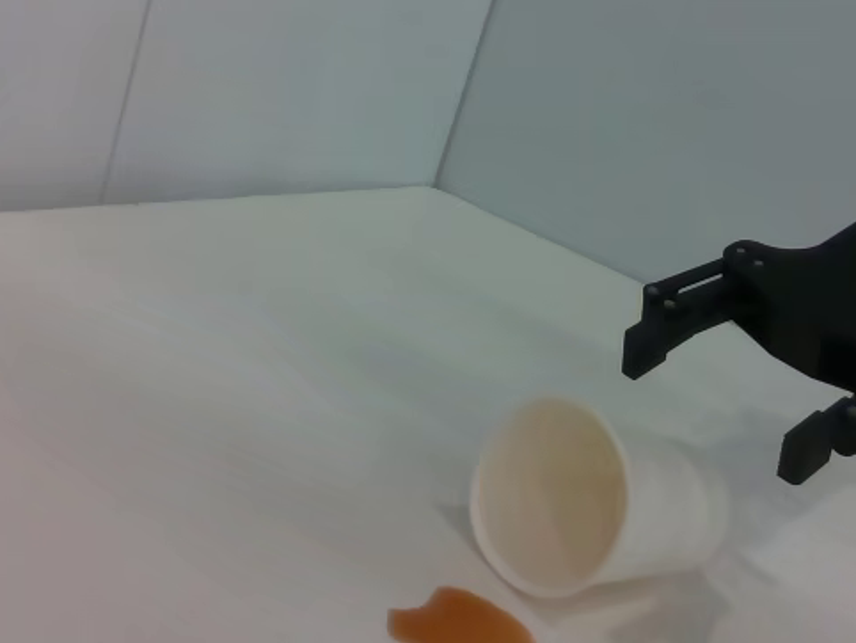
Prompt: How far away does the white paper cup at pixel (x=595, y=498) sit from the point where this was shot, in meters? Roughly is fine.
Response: 0.40m

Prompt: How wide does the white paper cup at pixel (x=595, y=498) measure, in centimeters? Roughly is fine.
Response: 6cm

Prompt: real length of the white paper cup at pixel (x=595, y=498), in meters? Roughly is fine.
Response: 0.10m

